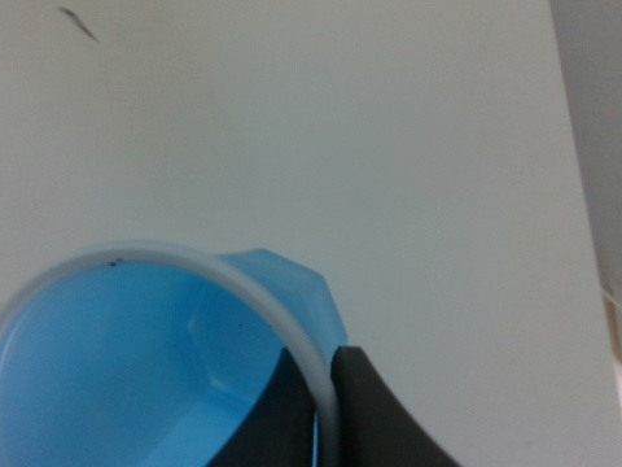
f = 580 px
- lens-to-cup at pixel 147,376 distance: 189 millimetres
- the spot at pixel 143,331 depth estimate: 195 millimetres
- depth at the spot at pixel 210,78: 227 millimetres
